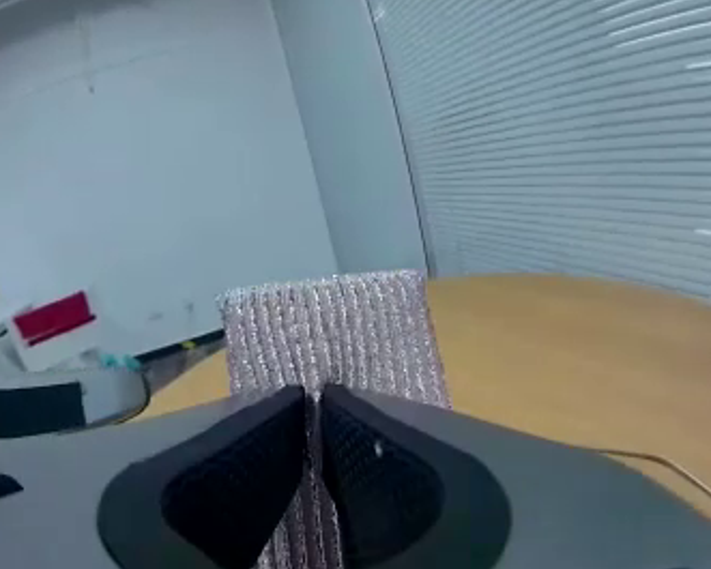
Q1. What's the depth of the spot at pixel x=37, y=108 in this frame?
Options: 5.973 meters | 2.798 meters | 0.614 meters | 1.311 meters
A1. 1.311 meters

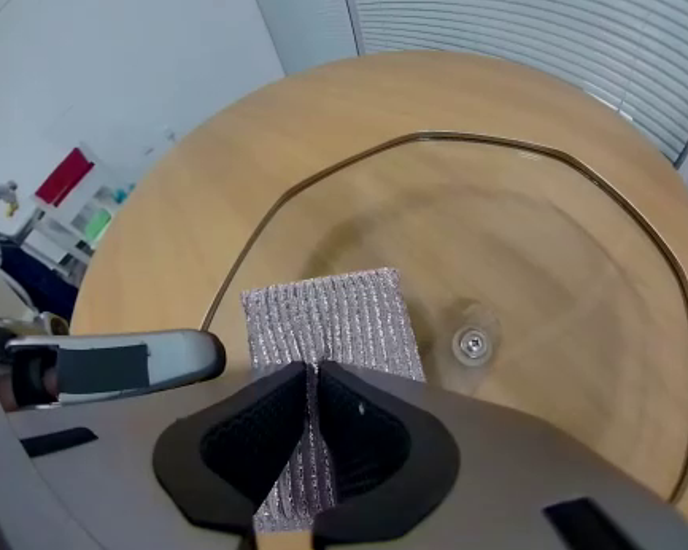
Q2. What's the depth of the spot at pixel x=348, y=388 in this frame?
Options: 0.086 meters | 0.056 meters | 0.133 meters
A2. 0.086 meters

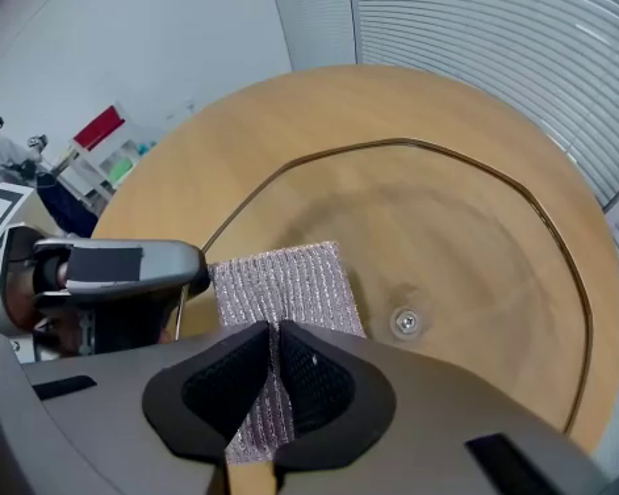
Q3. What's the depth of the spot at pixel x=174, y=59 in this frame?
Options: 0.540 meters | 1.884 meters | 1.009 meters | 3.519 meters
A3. 1.009 meters

